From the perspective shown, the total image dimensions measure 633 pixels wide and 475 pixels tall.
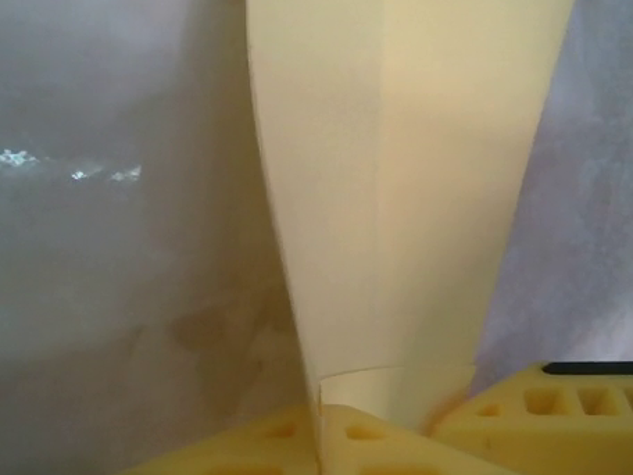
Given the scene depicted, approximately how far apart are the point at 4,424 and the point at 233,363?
36 millimetres

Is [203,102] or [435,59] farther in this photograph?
[435,59]

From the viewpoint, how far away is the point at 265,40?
0.284 ft

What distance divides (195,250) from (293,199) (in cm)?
2.0

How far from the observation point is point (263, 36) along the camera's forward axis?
0.086 m

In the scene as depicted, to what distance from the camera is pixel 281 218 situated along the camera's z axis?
9.6 cm

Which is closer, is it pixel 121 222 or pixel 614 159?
pixel 121 222

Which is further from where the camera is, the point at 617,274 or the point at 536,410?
the point at 617,274

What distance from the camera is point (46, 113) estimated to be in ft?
0.222

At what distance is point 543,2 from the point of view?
0.140 m

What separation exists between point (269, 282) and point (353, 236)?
2.0cm

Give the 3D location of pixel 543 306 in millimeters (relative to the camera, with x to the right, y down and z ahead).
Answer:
(73, 22, 175)

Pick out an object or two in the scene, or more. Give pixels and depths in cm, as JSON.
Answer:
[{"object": "paper", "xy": [397, 143], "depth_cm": 11.1}]

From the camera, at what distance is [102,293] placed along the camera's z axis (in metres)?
0.077

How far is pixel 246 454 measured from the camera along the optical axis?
0.235ft

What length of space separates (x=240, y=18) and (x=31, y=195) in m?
0.040

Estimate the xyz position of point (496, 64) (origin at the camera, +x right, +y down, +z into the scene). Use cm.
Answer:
(4.3, -4.2, 13.0)

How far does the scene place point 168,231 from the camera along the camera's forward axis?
0.082m
